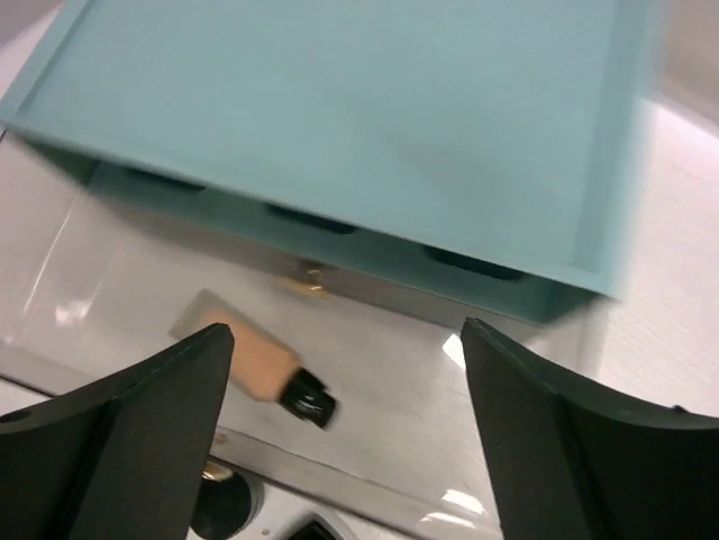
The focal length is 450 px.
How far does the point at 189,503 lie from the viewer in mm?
113

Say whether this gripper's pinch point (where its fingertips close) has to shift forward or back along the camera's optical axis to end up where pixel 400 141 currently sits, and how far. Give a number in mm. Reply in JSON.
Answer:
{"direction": "forward", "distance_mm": 68}

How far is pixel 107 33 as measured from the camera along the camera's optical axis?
0.815 ft

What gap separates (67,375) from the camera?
354mm

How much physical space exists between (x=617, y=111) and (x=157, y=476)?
0.242m

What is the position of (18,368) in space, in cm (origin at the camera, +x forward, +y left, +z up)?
(35.8, 28.0, -7.7)

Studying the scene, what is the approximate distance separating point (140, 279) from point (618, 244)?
0.351m

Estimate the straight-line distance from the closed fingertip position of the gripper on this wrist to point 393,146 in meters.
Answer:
0.107

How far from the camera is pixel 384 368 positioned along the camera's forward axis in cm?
34.2

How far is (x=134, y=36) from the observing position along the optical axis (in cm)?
24.7

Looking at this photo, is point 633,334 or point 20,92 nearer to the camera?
point 20,92

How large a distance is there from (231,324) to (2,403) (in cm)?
25.4

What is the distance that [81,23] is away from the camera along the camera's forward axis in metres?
0.252

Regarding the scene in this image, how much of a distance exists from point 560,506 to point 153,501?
0.082 metres

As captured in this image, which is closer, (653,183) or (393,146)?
(393,146)

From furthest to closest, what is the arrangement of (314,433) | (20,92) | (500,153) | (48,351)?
(48,351)
(314,433)
(20,92)
(500,153)

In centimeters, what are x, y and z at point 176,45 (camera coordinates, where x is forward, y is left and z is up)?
(24.4, 10.2, 12.6)

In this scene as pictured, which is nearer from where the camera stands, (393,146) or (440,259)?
(393,146)

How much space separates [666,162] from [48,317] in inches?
21.40

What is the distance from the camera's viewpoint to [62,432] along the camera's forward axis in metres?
0.067

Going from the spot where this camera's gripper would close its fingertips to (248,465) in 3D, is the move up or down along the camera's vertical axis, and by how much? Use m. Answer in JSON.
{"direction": "down", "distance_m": 0.076}

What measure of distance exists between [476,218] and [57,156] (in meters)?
0.254

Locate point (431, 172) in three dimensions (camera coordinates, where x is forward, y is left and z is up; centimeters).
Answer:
(21.1, -3.3, 4.8)

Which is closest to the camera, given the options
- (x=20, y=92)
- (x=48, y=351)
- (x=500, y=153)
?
(x=500, y=153)

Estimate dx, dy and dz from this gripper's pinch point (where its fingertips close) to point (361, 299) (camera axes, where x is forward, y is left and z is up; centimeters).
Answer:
(20.8, -0.5, -0.2)

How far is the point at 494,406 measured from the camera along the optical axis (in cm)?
11.4

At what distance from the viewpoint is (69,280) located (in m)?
0.378
